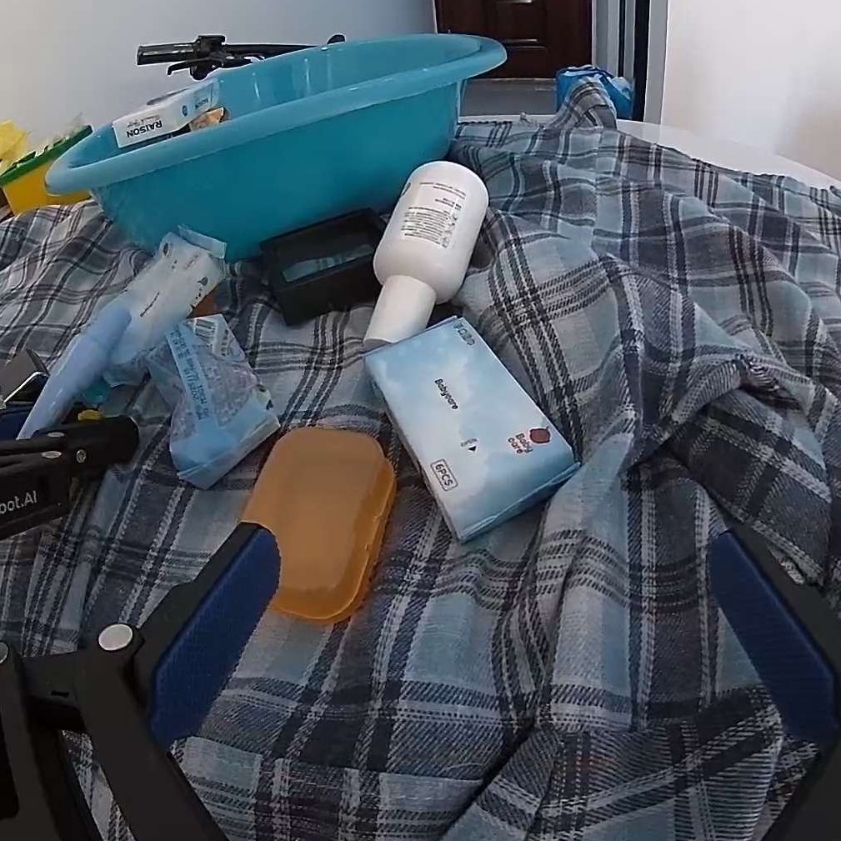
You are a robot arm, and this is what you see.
Question: How about the blue wipes pack at (490, 453), does it exceed 8 centimeters across? Return a boolean.
Answer: false

Question: Checking: how far is the blue wipes pack at (490, 453) from my camera right now?
Answer: 14.5 centimeters

